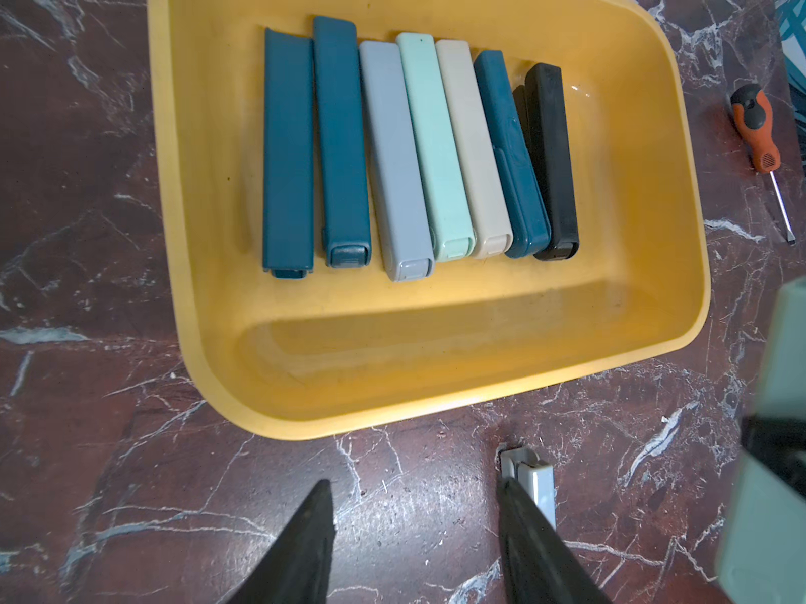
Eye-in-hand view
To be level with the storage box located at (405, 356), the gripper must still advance 5.2 inches.
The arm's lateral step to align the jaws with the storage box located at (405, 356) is 0.3 inches left.
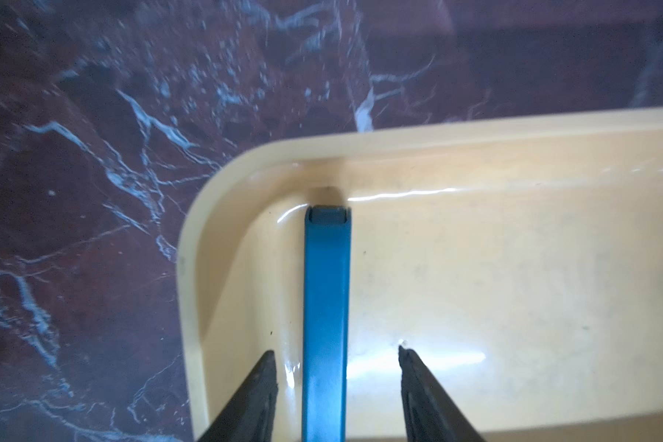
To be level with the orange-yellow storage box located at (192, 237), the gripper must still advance 0.9 inches.
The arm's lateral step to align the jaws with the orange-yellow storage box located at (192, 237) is 2.3 inches left.
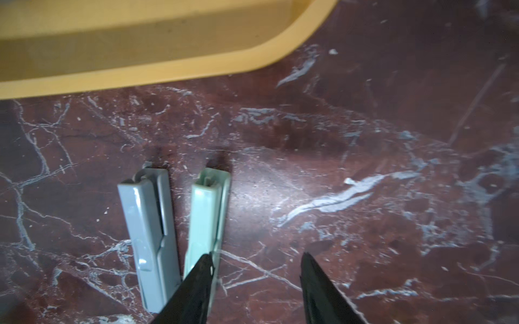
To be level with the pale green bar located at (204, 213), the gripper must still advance 1.9 inches.
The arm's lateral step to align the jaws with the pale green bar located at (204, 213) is 1.6 inches left.
